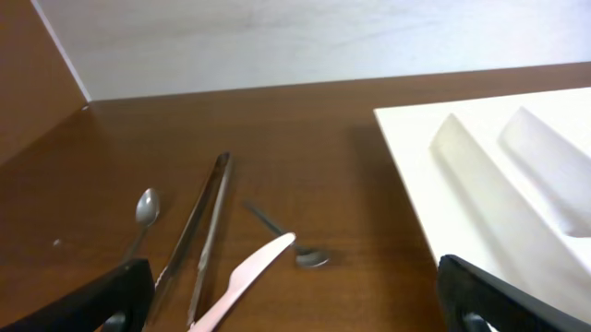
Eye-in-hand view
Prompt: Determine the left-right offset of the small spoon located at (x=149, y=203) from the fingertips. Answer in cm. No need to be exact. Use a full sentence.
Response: The left/right gap between the gripper fingers and the small spoon located at (x=149, y=203) measures 17 cm left.

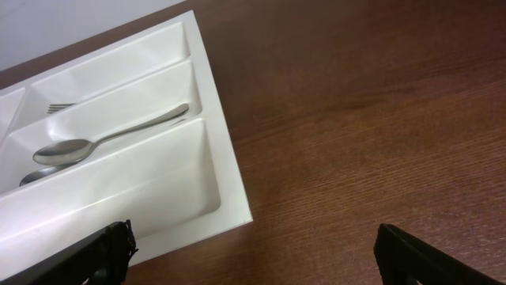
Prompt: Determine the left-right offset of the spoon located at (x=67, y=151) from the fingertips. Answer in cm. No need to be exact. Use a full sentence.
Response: The left/right gap between the gripper fingers and the spoon located at (x=67, y=151) measures 22 cm left.

